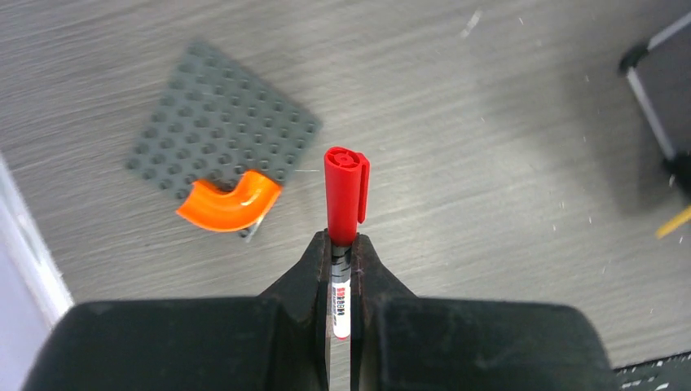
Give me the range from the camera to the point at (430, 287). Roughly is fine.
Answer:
About 0.35 meters from the camera.
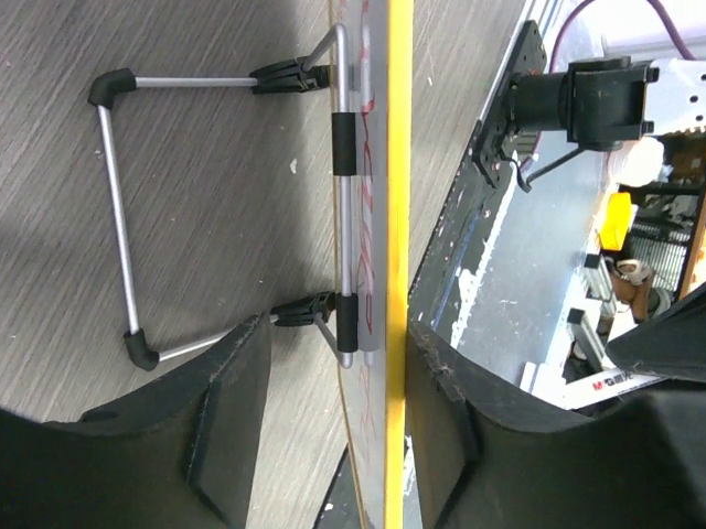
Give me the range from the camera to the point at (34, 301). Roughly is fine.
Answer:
About 0.22 meters from the camera.
